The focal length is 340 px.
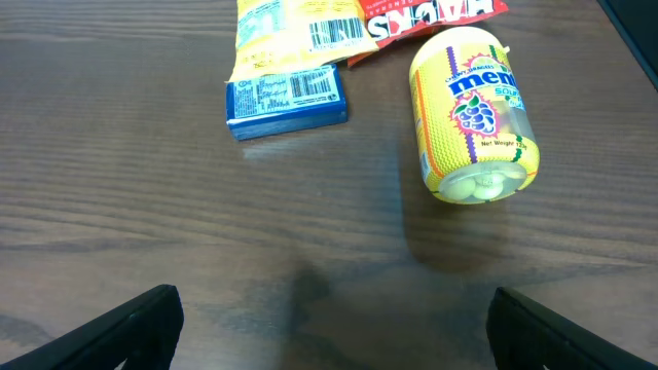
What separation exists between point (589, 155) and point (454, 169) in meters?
0.115

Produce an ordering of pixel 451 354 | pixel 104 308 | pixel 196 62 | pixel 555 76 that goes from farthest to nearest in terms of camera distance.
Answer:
pixel 196 62, pixel 555 76, pixel 104 308, pixel 451 354

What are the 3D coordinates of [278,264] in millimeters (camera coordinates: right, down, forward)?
(-30, 44, 186)

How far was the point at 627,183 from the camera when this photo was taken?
0.638 ft

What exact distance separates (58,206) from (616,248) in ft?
1.098

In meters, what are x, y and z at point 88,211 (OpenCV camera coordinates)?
(-0.156, 0.016, 0.212)

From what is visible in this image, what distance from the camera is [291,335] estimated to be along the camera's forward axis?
0.168 meters

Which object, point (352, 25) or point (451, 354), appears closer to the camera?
point (451, 354)

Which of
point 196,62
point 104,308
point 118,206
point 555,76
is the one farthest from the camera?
point 196,62

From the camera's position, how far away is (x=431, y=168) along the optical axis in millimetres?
164

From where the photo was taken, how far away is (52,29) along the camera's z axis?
310mm

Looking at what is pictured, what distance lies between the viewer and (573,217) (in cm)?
18.7

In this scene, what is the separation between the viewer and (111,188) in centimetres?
21.9

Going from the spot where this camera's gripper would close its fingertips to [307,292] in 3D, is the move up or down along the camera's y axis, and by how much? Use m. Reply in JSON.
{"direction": "down", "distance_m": 0.023}

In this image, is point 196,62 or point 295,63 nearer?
point 295,63

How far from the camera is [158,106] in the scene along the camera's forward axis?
25.2 cm

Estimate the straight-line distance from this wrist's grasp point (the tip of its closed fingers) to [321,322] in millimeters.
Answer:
84

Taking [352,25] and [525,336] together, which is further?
[352,25]

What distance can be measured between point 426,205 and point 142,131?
205 mm

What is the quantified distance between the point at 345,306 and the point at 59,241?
0.180 m

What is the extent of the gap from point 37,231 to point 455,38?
0.278 m

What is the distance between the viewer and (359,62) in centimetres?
25.8

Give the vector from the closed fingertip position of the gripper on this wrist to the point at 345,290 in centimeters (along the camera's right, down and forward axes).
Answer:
(0.8, 2.2, 8.2)

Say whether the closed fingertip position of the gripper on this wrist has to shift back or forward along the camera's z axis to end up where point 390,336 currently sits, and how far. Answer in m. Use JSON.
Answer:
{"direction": "forward", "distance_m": 0.070}

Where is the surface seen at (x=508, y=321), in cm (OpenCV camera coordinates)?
(4.5, 3.4, 8.4)

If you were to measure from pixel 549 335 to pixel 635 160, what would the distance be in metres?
0.199

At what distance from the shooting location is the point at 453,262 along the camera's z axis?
0.180 metres
